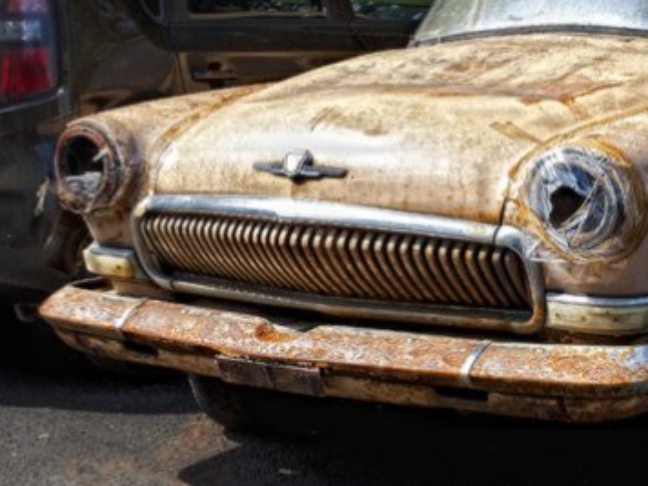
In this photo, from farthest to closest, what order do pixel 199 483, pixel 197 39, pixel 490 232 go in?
1. pixel 197 39
2. pixel 199 483
3. pixel 490 232

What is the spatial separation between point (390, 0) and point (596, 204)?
140 inches

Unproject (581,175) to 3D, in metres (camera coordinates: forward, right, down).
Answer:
(4.31, 0.64, -0.17)

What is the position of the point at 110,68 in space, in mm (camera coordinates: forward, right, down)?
(6282, -761, -624)

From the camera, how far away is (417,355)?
14.6ft

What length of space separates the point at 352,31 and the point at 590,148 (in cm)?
314

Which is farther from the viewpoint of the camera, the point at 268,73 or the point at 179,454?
the point at 268,73

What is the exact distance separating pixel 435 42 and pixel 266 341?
5.87 feet

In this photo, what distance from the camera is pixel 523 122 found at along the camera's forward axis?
461cm

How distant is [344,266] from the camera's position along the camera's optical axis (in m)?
4.71

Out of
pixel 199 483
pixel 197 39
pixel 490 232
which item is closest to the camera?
pixel 490 232

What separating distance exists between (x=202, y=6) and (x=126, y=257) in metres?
1.79

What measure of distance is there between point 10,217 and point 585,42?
2025 millimetres

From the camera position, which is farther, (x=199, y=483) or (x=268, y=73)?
(x=268, y=73)

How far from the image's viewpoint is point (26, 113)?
20.0 ft

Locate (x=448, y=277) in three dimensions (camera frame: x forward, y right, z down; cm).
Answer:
(455, 32, 9)

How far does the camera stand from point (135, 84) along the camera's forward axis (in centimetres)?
637

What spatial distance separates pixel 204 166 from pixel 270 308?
45 cm

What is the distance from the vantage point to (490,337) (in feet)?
15.0

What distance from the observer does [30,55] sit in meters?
6.11

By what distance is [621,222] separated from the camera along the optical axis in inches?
168

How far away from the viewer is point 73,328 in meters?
5.18

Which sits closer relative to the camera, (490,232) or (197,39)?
(490,232)
